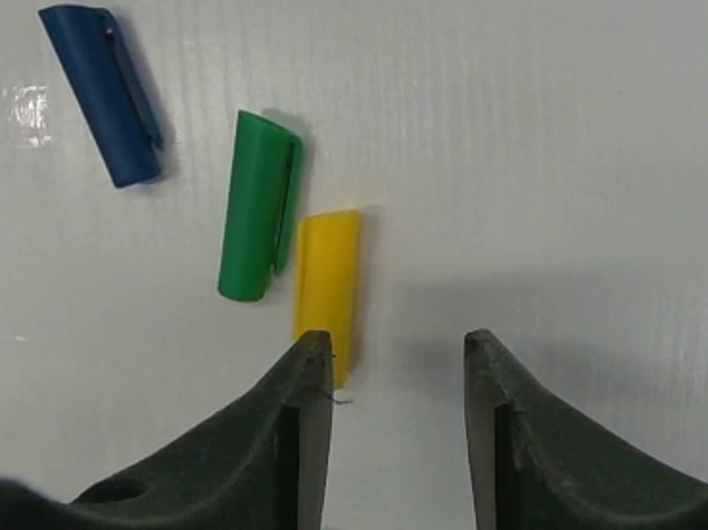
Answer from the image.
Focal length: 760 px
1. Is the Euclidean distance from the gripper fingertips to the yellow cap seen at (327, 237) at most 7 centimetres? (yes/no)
yes
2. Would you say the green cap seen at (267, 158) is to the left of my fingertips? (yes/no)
yes
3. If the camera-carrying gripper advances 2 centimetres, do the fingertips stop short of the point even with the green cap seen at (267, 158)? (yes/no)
yes
